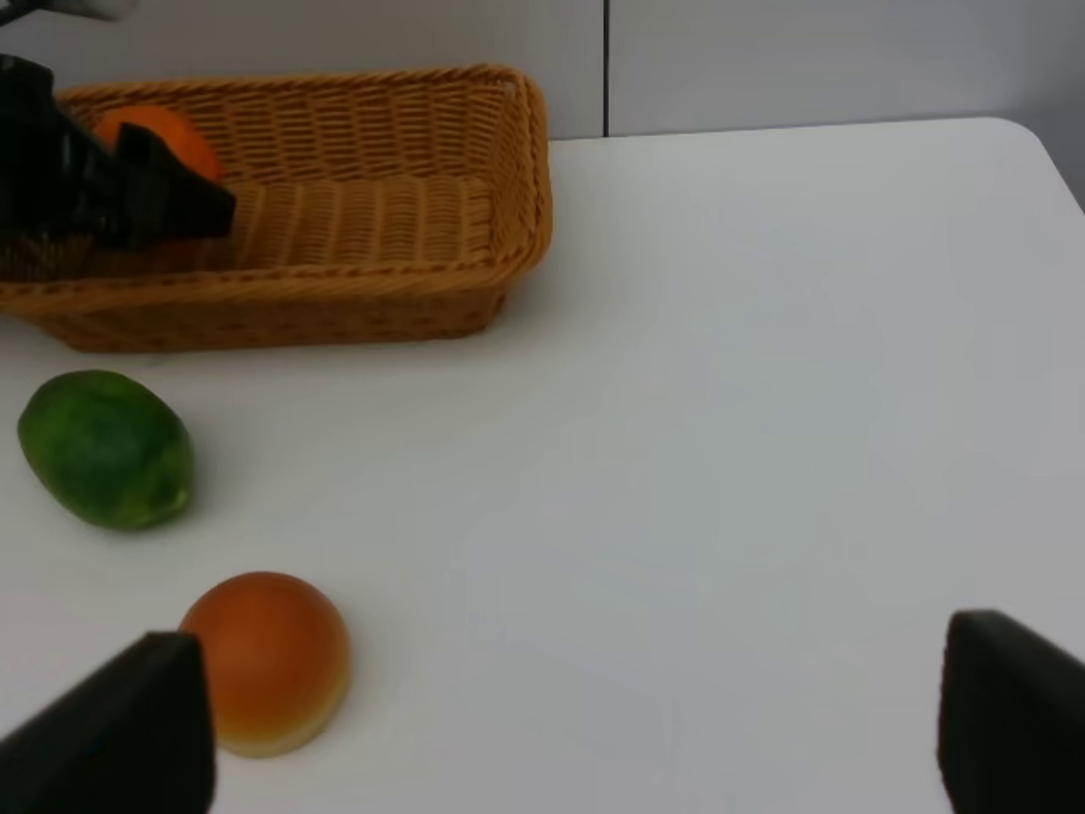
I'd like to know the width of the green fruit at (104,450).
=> 82 mm
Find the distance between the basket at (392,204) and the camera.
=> 640 mm
